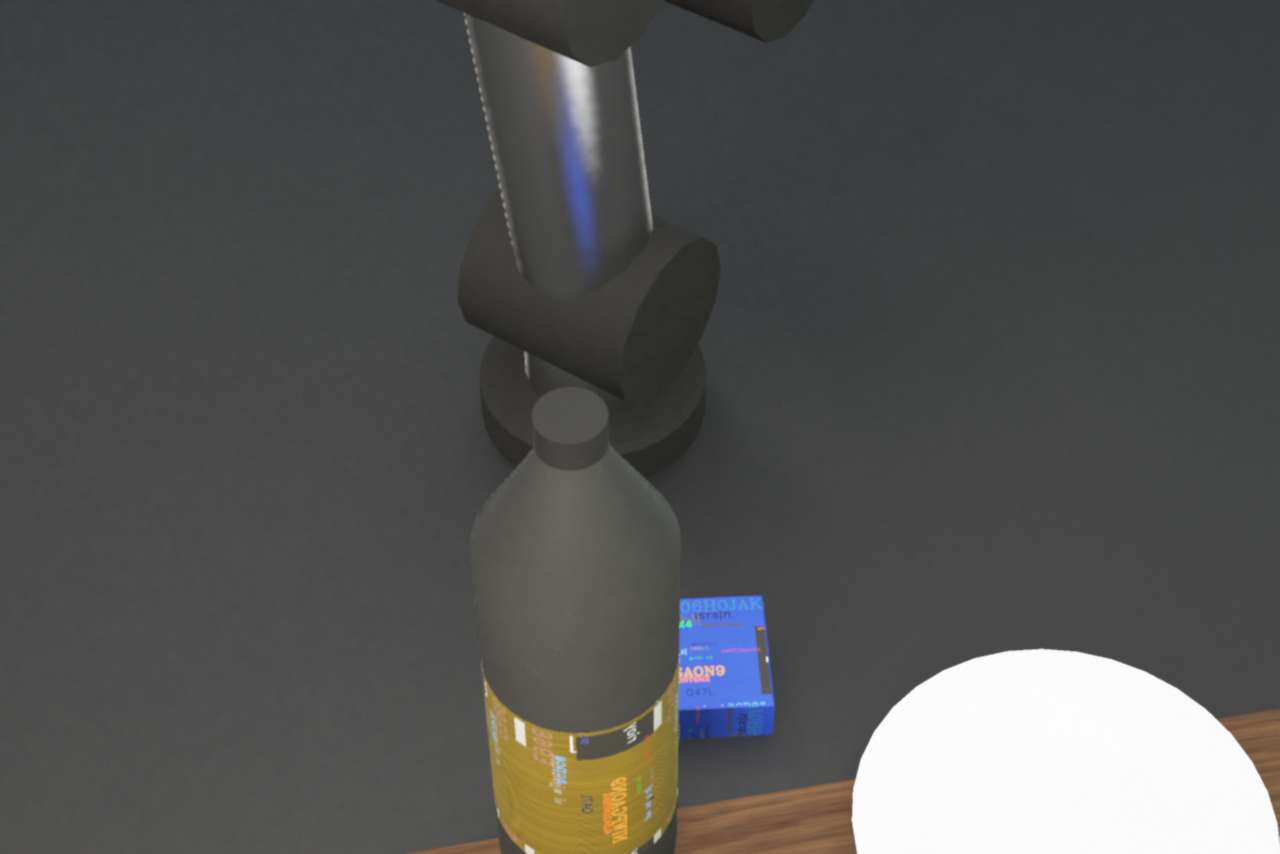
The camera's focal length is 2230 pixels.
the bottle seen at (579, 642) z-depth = 0.9 m
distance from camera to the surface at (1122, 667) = 1.1 m
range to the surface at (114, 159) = 1.4 m
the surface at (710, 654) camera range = 1.1 m
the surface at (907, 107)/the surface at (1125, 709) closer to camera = the surface at (1125, 709)
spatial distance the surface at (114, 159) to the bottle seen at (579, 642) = 0.7 m
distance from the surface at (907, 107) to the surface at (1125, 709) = 0.5 m
